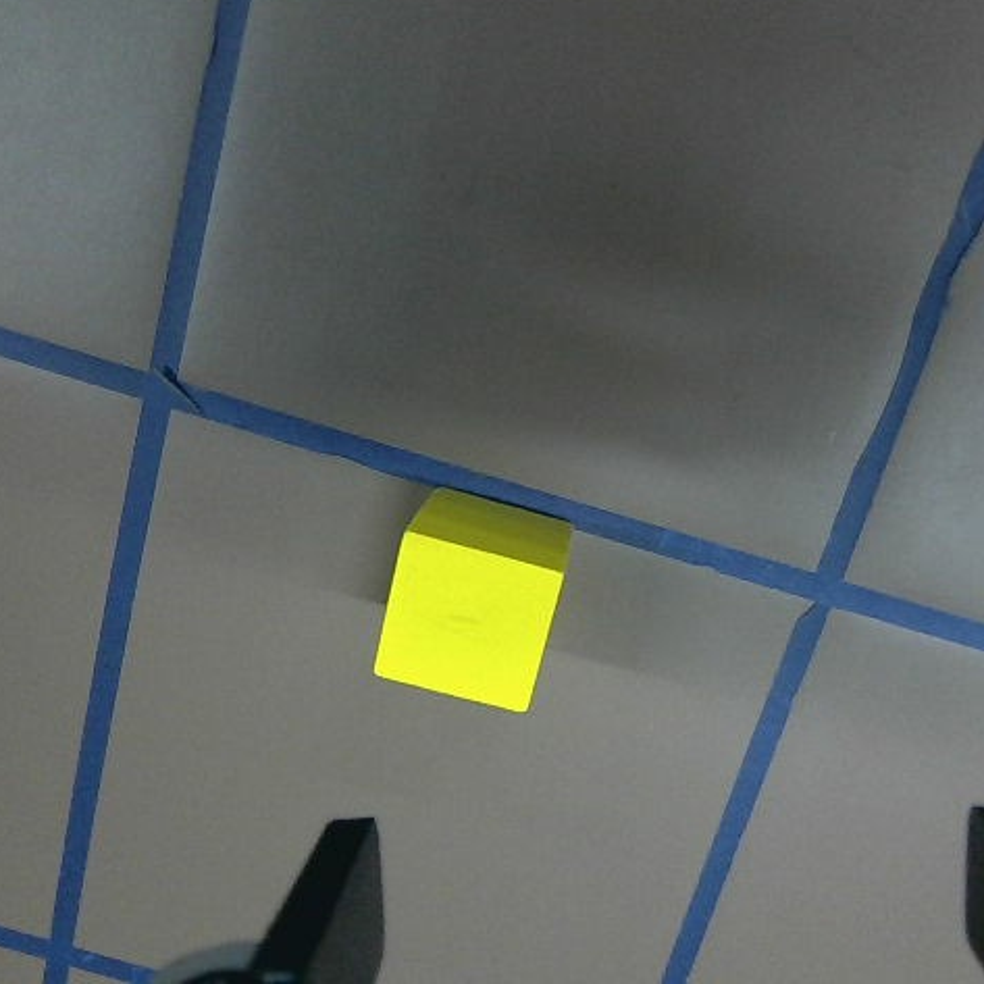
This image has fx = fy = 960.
### how far ahead along the gripper direction is the block
Report lengths in centimetres.
11.5 cm

### I'm trying to aim at the block — tell me the sideways and up/down shift. Report lengths in centimetres.
left: 4.6 cm, then up: 2.0 cm

